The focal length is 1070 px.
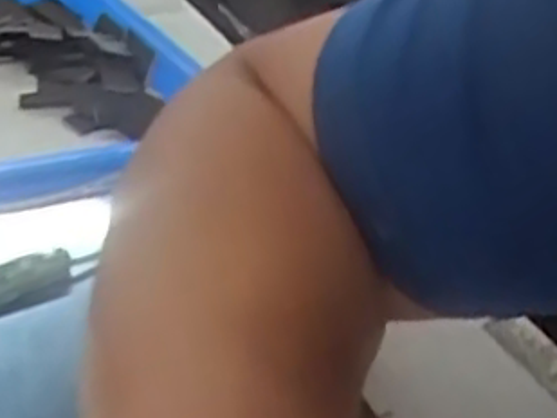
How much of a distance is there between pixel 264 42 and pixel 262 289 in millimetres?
136

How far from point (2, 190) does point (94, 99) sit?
0.449ft

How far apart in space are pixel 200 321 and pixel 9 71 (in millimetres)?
397

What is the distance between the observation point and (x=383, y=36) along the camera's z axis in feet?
1.17

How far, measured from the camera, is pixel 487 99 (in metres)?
0.33

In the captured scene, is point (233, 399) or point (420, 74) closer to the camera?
point (233, 399)

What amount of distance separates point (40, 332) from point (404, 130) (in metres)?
0.17

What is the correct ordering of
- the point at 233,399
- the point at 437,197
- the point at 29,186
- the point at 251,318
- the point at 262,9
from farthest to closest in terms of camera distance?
the point at 262,9 → the point at 29,186 → the point at 437,197 → the point at 251,318 → the point at 233,399

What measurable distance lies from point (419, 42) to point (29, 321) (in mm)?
195

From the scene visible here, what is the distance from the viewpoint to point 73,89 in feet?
2.12

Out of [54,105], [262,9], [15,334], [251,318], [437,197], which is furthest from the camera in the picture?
[262,9]

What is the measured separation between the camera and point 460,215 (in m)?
0.34

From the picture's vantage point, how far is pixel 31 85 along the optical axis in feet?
2.15

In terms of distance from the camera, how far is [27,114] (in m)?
0.62

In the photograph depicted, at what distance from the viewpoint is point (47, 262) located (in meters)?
0.45

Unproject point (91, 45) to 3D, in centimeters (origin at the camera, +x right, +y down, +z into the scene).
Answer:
(-12.1, -10.5, 68.6)

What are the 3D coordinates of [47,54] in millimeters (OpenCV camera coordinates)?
(-147, -98, 676)

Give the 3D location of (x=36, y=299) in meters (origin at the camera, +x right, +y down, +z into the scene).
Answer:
(-0.101, 0.038, 0.443)

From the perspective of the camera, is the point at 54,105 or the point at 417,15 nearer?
the point at 417,15

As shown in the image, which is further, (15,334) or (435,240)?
(15,334)

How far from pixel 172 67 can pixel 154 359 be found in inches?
15.08

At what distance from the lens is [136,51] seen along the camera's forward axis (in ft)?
2.24

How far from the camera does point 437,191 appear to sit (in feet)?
1.12
